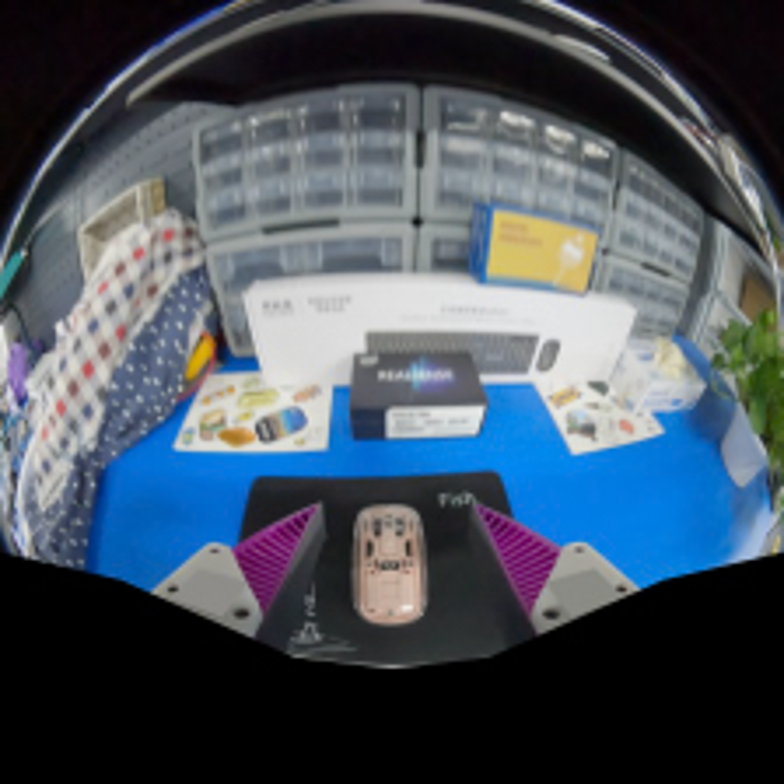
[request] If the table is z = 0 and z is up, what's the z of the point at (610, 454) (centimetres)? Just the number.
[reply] 0.0
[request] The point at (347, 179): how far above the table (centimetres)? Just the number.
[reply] 25.9
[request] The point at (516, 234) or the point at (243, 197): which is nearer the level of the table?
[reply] point at (516, 234)
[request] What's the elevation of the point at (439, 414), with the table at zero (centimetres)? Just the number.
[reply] 4.0
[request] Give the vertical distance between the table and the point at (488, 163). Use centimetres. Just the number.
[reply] 28.8
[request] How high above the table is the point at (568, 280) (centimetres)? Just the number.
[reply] 16.2
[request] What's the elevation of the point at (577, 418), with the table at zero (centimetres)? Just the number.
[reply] 0.0
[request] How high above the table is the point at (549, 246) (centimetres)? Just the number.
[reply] 20.1
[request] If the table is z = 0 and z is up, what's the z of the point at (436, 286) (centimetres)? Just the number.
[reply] 14.1
